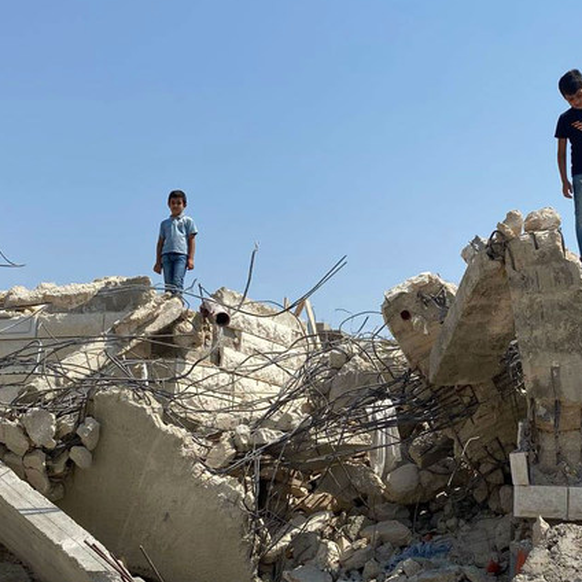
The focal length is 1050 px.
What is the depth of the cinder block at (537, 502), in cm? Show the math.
Edge pixels: (513, 501), (567, 502)
True span ~ 36.2 cm
Span in the image = sqrt((567 - 513)**2 + (502 - 501)**2) = 54 px
Distance from the camera = focal length * true span / span in the image = 1050 * 36.2 / 54 = 703.9 cm
